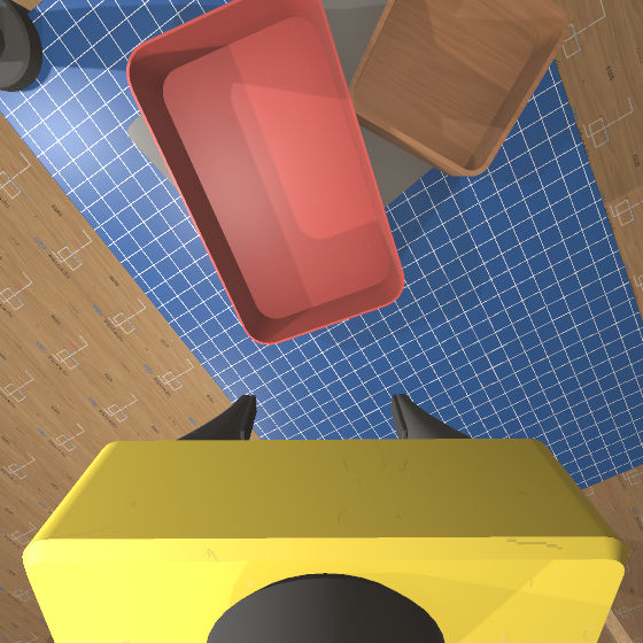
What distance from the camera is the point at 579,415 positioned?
586 millimetres

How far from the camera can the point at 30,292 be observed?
4.855 feet

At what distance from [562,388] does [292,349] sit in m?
0.396

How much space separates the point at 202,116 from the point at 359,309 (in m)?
0.280

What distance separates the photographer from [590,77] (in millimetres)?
1234

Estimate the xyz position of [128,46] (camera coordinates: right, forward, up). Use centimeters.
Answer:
(-20.8, 42.1, 29.6)

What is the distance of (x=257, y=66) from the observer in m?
0.423

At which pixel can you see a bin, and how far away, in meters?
(270, 163), 0.457 meters

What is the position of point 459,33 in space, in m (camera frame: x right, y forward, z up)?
(0.146, 0.413, 0.303)

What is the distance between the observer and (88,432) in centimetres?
170.3

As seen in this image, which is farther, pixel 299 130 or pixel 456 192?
pixel 456 192

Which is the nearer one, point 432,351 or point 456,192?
point 456,192

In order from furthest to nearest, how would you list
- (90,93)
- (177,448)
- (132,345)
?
(132,345), (90,93), (177,448)

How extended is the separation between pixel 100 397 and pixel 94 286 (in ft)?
1.604

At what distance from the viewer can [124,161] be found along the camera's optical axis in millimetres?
461

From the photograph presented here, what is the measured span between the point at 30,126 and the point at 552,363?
28.64 inches

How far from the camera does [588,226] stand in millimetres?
489

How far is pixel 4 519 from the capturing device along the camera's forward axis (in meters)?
1.879
